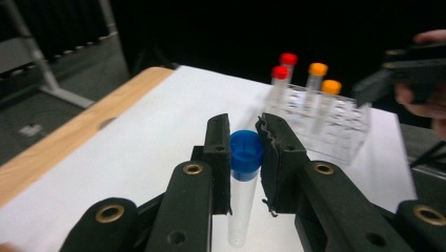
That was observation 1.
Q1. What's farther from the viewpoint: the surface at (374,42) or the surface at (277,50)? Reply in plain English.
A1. Between the surface at (374,42) and the surface at (277,50), the greater distance from the camera belongs to the surface at (277,50).

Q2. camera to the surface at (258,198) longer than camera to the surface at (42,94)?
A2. No

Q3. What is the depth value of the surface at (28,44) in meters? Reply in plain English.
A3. The distance between the lens and the surface at (28,44) is 1.330m.

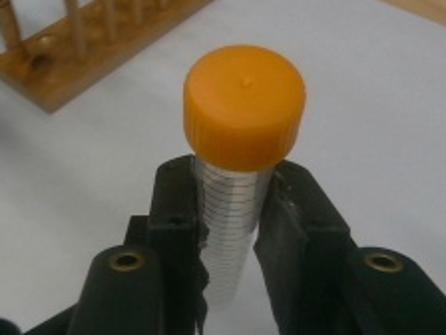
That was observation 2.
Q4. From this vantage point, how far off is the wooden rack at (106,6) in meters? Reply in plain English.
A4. The range from the camera to the wooden rack at (106,6) is 0.307m.

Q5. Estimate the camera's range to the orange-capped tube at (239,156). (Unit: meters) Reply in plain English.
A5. From where the picture was taken, the orange-capped tube at (239,156) is about 0.061m away.

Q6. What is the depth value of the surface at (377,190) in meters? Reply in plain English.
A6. The surface at (377,190) appears at a camera distance of 0.282m.

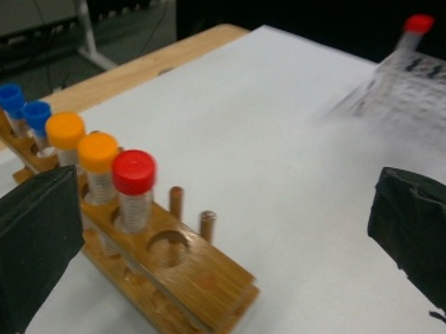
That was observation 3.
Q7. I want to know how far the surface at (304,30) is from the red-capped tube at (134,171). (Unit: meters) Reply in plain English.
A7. The Euclidean distance from the surface at (304,30) to the red-capped tube at (134,171) measures 1.213m.

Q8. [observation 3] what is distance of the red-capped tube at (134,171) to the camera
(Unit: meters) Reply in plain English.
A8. By my estimate, the red-capped tube at (134,171) is 0.136m from the camera.

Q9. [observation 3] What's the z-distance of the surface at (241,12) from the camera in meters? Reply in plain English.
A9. The depth of the surface at (241,12) is 1.373m.

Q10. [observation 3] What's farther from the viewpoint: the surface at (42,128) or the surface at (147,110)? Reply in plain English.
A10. Between the surface at (42,128) and the surface at (147,110), the one lying at greater depth is the surface at (147,110).

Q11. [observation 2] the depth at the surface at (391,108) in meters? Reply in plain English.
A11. From the lens, the surface at (391,108) is about 0.331m away.

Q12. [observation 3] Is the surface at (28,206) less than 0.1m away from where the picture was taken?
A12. Yes

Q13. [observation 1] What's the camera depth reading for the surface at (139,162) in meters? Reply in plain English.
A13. Seen from the camera, the surface at (139,162) lies at a depth of 0.353m.

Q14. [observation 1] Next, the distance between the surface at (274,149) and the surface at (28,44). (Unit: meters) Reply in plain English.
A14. Between the surface at (274,149) and the surface at (28,44), the distance is 1.773m.

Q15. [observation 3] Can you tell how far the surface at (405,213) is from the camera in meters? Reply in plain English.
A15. The z-distance from the camera to the surface at (405,213) is 0.078m.

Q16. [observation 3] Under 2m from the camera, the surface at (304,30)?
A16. Yes

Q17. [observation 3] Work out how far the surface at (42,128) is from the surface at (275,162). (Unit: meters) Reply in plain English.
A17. In the real scene, the surface at (42,128) and the surface at (275,162) are separated by 0.237m, point to point.

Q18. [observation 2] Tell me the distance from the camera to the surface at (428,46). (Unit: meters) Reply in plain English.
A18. The distance between the lens and the surface at (428,46) is 0.382m.

